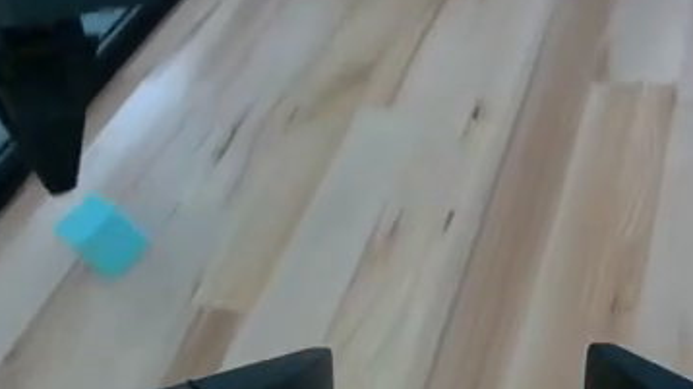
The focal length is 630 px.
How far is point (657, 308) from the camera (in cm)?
25.5
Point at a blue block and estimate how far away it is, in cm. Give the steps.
Pixel: (97, 231)
Edge pixels: (75, 209), (130, 264)
Size in the image = √((130 - 75)² + (264 - 209)²) = 78 px
True size ≈ 4.1 cm
Distance from the camera = focal length · true size / size in the image = 630 · 4.1 / 78 = 33.1 cm
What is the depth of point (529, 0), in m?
0.400
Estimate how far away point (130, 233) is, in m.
0.346
